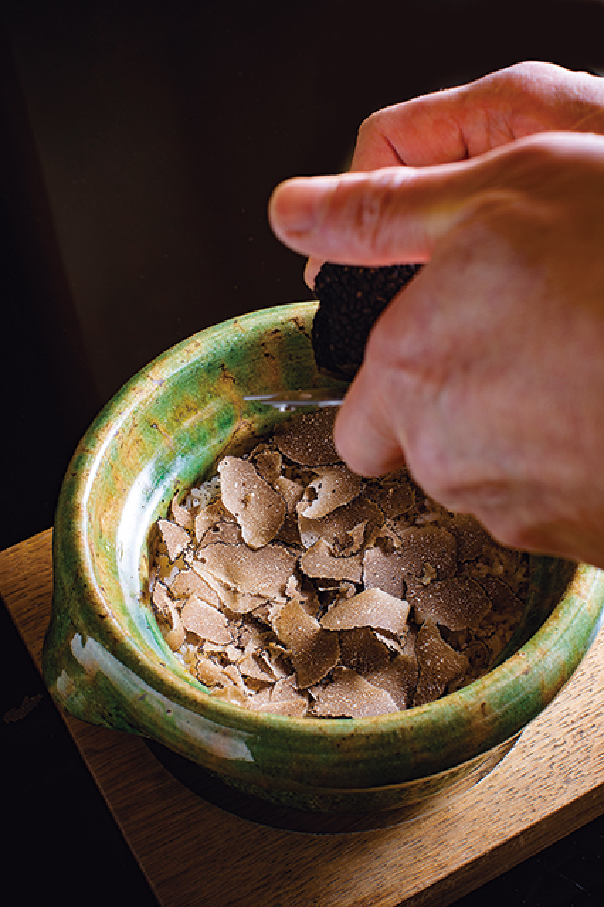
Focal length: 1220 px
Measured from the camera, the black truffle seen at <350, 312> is 37cm away.
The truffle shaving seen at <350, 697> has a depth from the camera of 41cm.
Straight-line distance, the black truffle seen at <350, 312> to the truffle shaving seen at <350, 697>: 13cm.
